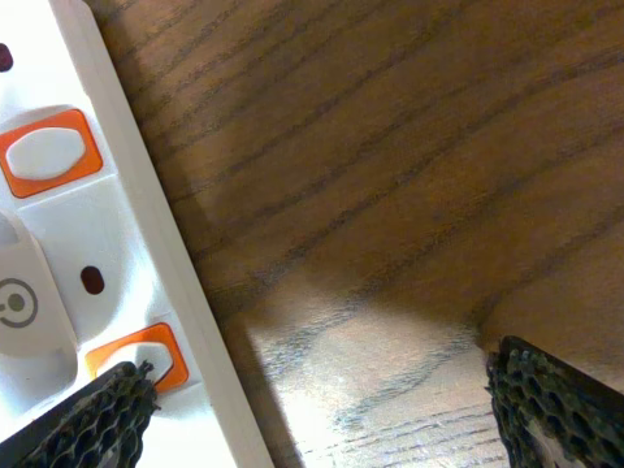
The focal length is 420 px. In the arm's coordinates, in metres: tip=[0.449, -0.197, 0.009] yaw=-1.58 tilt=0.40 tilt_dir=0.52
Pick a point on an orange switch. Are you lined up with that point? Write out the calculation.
Orange switch: at (47, 151)
Spot straight below the gripper: (316, 354)
Offset right in the image ≈ -0.059 m
Offset up in the image ≈ 0.052 m
Image right, in the arm's axes = (cos(yaw), sin(yaw)) = (cos(-1.58), sin(-1.58)) = (-0.009, -1.000)
Image up, in the arm's axes = (-sin(yaw), cos(yaw)) = (1.000, -0.009)
Move = offset right * image right + offset up * image up = -0.059 * (-0.009, -1.000) + 0.052 * (1.000, -0.009) = (0.053, 0.059) m
Target = tip + move = (0.449, -0.197) + (0.053, 0.059) = (0.502, -0.138) m
Distance to move = sqrt(0.053^2 + 0.059^2) = 0.079 m
Lined up (within 0.02 m)? 0.079 >= 0.02, so no
